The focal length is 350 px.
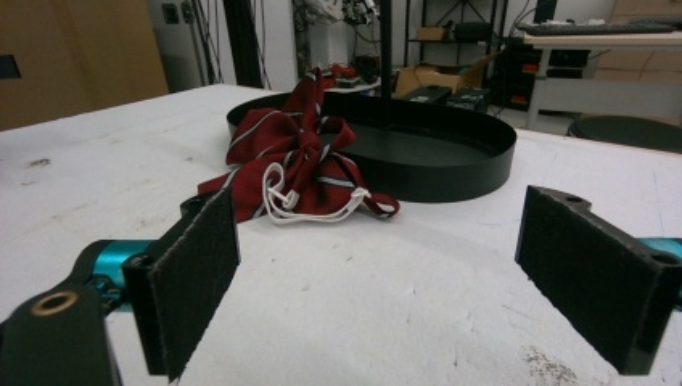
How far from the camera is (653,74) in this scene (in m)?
1.53

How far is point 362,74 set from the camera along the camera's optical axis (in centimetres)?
302.1

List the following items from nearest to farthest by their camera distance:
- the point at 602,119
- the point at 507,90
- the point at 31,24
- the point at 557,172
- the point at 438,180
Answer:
the point at 438,180 < the point at 557,172 < the point at 602,119 < the point at 31,24 < the point at 507,90

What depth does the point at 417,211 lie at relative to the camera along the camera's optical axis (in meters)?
0.24

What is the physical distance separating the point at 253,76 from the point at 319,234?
132.1cm

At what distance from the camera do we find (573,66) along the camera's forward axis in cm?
205.1

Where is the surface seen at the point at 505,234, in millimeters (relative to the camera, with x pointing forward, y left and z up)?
(217, -103, -26)

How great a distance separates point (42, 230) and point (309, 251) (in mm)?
191

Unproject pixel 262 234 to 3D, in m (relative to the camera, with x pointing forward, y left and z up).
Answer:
(0.228, 0.050, -0.027)

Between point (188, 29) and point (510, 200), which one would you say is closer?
point (510, 200)

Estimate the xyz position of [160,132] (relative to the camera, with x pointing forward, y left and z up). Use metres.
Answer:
(0.427, 0.221, 0.073)

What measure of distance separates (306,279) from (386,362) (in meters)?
0.06

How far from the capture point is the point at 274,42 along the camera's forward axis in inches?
92.57

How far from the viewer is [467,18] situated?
112.09 inches

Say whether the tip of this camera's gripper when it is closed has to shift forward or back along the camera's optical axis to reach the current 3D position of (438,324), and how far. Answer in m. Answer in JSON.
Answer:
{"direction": "forward", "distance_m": 0.047}

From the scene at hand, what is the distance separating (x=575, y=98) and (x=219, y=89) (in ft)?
5.19

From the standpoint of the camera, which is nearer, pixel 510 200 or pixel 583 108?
pixel 510 200

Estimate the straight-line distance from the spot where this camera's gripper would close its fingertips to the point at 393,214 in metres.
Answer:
0.12

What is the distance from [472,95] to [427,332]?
175.6cm

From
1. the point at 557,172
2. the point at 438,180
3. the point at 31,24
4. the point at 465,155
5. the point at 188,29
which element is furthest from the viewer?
the point at 188,29

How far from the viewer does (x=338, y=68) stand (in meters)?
2.91

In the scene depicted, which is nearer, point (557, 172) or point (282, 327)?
point (282, 327)

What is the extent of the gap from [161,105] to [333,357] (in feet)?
1.74

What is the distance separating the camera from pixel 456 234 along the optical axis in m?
0.22

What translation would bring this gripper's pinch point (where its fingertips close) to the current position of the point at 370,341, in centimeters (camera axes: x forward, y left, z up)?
(4.0, -0.4, -5.9)

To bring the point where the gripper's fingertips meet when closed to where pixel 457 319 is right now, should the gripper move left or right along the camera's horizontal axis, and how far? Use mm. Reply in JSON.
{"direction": "right", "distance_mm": 45}

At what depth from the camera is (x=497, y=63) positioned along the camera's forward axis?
2.47 meters
